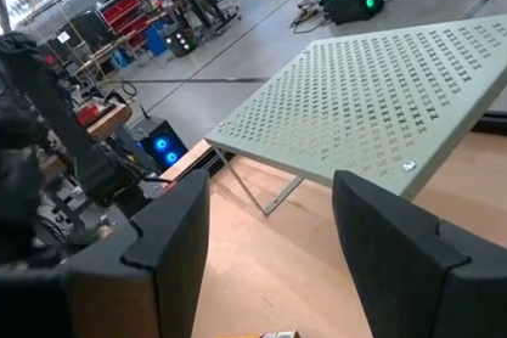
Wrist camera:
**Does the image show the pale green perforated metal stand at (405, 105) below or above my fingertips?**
Above.

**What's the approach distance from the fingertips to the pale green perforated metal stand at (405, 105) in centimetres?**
22.1 cm.

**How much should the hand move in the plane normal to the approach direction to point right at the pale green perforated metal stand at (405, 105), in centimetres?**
12.9 cm right; 5.0 cm down.

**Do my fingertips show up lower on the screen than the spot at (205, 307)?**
No.

